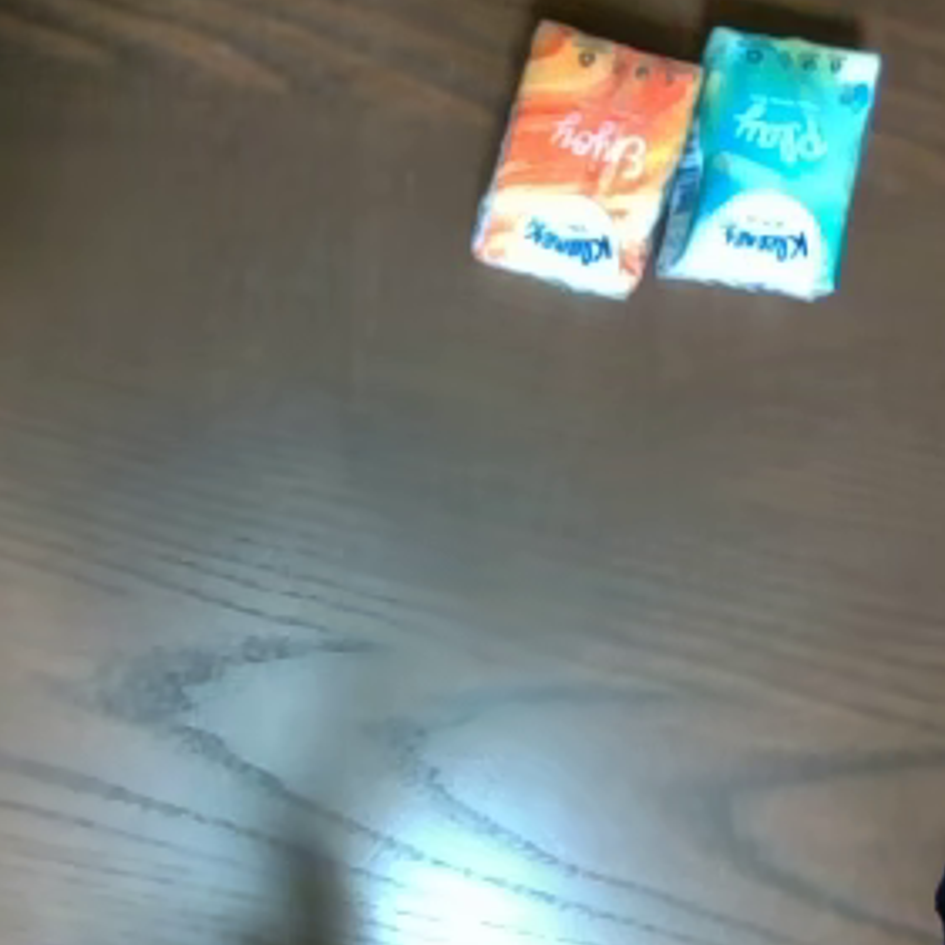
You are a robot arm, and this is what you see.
The length of the teal packet at (768, 173) is about 2.9 inches.
The teal packet at (768, 173) is at a depth of 12.8 inches.
Width-wise, the orange packet at (593, 139) comes in at 2.0 inches.
